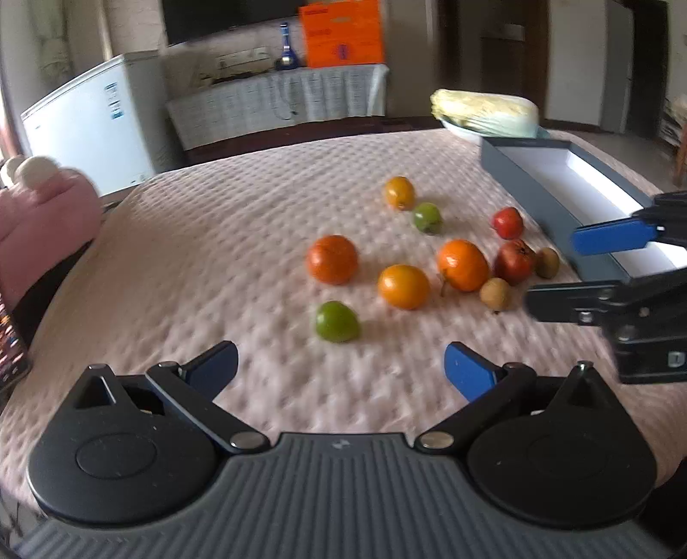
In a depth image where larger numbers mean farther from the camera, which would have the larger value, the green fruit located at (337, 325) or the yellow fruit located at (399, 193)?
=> the yellow fruit
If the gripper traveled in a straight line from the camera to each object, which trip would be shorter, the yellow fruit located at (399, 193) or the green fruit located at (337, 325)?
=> the green fruit
